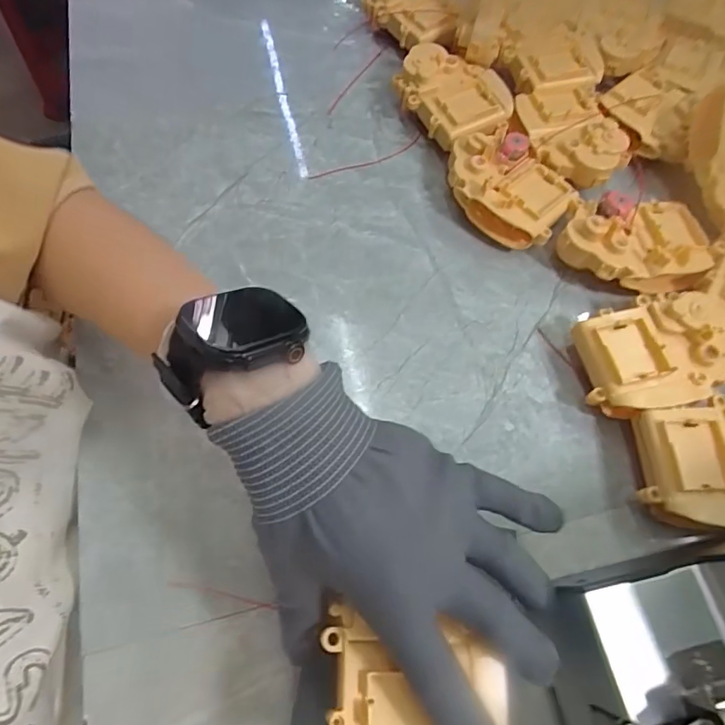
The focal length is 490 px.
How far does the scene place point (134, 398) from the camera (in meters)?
0.320

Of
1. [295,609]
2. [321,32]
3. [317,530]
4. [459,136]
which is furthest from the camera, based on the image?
[321,32]

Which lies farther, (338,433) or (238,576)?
(238,576)

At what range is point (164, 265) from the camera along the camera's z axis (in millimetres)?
252

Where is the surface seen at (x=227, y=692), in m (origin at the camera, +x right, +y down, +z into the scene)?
(-0.071, 0.172, 0.256)

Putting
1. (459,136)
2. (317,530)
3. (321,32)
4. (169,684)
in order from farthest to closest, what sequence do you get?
1. (321,32)
2. (459,136)
3. (169,684)
4. (317,530)

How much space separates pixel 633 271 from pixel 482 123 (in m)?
0.164

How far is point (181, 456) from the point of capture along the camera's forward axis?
30.3 centimetres

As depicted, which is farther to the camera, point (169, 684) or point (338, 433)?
point (169, 684)

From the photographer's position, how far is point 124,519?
0.953ft

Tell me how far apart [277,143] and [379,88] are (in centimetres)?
11.1

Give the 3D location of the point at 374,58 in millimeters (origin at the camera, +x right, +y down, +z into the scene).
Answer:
(11, -294, 475)

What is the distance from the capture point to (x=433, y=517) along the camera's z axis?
0.657ft

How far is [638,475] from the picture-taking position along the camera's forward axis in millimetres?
309

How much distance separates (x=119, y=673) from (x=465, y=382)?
258 mm

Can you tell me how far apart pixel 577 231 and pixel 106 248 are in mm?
298

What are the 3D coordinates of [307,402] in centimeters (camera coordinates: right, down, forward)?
(-2.2, 1.6, 19.3)

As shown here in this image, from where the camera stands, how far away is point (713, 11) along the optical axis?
465 millimetres

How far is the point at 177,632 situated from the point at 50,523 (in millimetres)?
98

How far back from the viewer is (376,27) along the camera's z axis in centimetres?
46.2

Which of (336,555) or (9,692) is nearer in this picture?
(336,555)

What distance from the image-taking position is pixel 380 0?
1.447 ft

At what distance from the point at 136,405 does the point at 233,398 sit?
0.516ft
